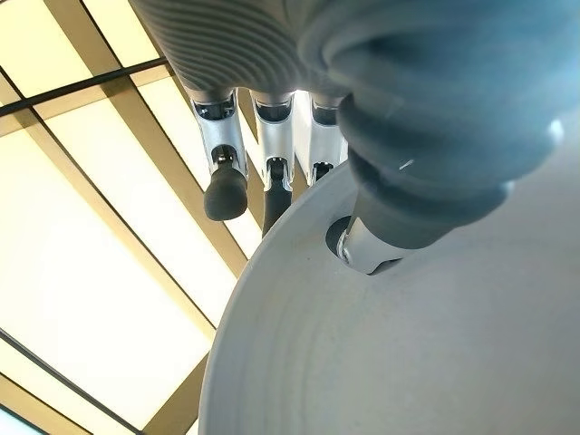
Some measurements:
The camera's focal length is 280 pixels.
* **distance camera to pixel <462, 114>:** 0.035 m.
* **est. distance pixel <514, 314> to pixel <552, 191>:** 0.044 m.
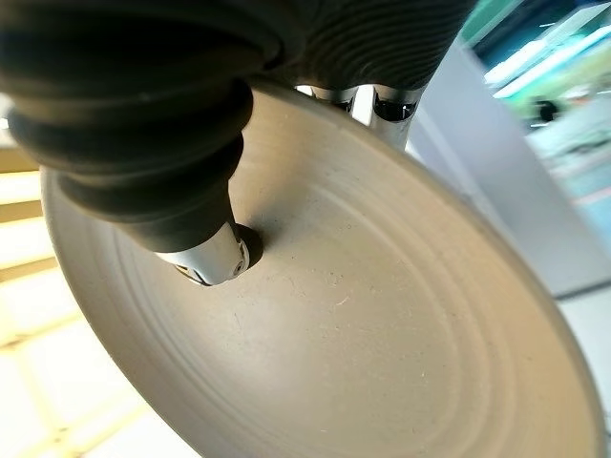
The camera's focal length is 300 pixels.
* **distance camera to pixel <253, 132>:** 0.096 m.
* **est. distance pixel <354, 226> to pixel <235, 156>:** 0.054 m.
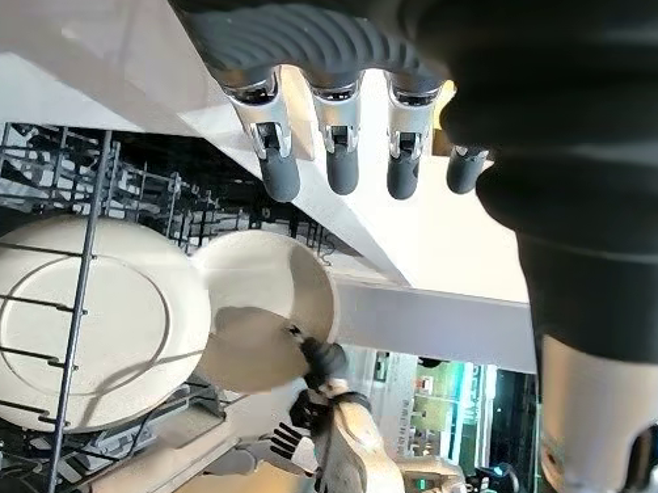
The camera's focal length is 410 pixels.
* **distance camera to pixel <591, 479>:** 0.081 m.
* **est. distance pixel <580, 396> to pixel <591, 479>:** 0.024 m.
